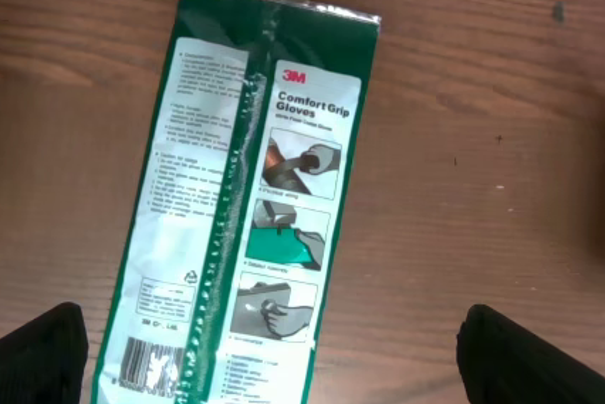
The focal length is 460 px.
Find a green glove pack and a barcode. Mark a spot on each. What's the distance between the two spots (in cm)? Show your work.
Green glove pack: pixel (206, 357), depth ≈ 28.2 cm
Barcode: pixel (149, 364), depth ≈ 27.8 cm
Offset across the image ≈ 3.4 cm
Depth offset = 28.2 - 27.8 = 0.4 cm
Distance = √(offset across the image² + depth offset²) = √(3.4² + 0.4²) = 3.4 cm
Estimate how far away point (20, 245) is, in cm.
29.0
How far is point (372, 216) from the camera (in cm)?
31.5
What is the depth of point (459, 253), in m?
0.319
